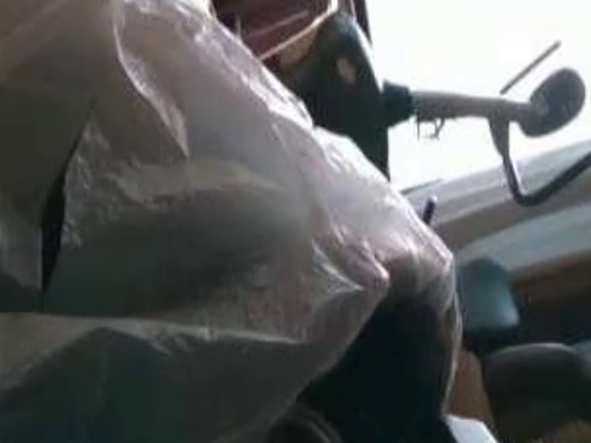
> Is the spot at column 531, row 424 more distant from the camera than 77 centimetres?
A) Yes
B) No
A
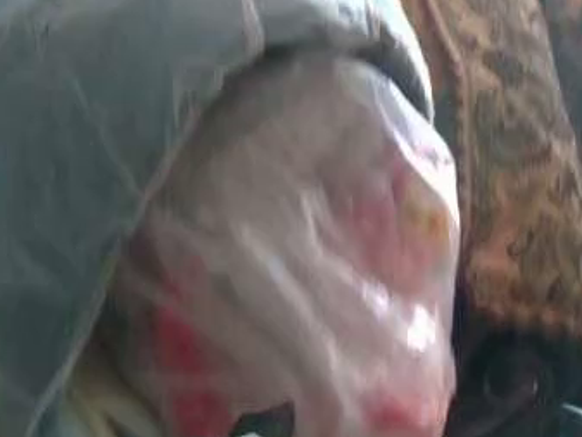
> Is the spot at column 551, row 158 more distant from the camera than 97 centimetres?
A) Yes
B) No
B
